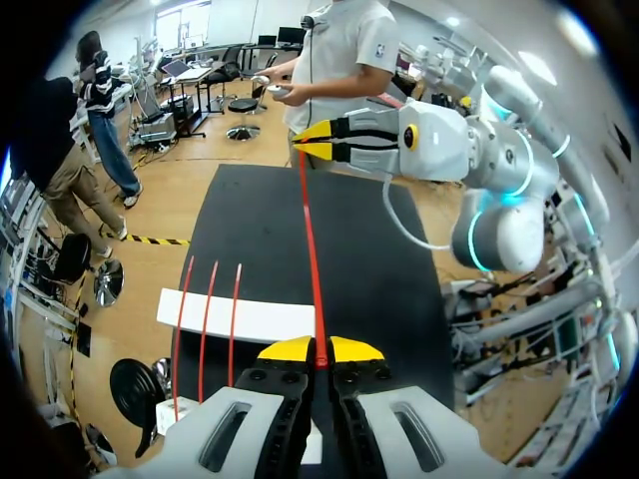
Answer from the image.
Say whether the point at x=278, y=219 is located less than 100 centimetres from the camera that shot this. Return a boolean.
true
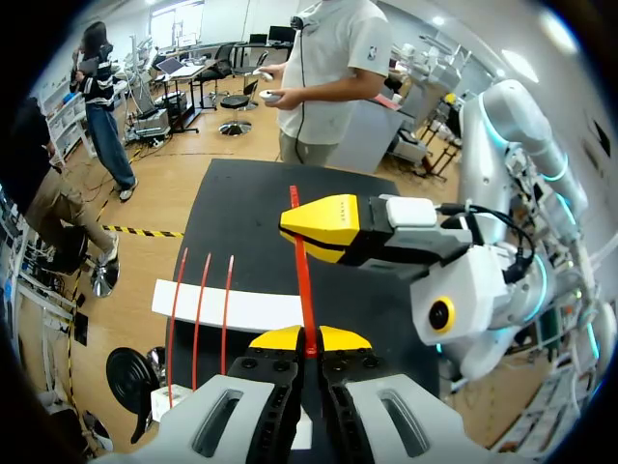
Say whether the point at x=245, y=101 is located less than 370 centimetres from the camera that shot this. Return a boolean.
true
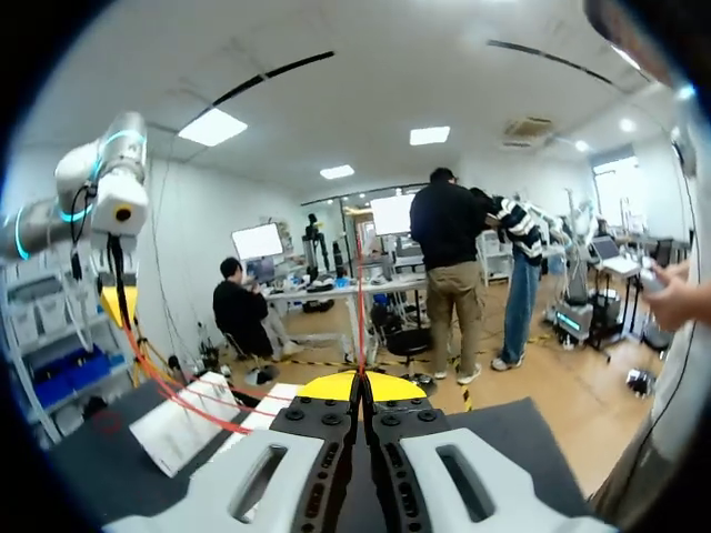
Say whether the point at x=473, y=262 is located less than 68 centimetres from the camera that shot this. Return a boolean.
false
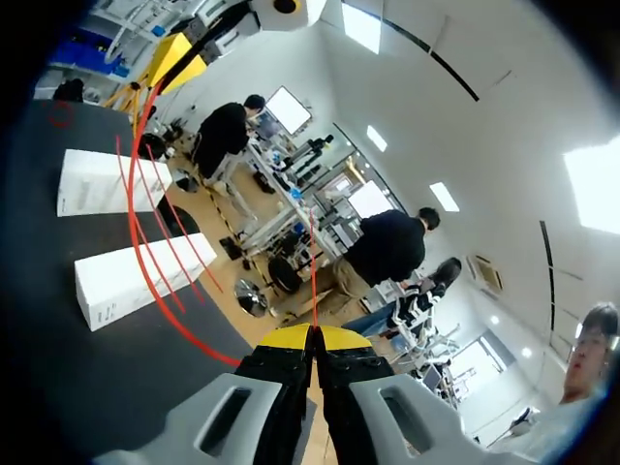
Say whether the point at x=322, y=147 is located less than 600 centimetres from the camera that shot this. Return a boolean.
true
